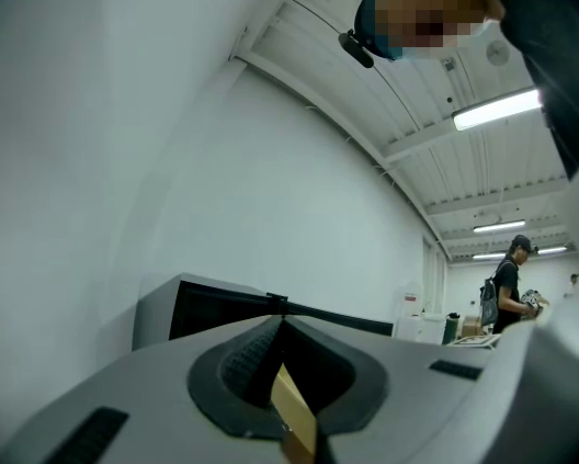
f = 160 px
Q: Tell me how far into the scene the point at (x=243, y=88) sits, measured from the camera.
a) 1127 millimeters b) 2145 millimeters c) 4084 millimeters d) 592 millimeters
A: a
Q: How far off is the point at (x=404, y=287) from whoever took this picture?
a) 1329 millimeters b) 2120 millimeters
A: b
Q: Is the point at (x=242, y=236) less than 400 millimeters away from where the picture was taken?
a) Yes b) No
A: b
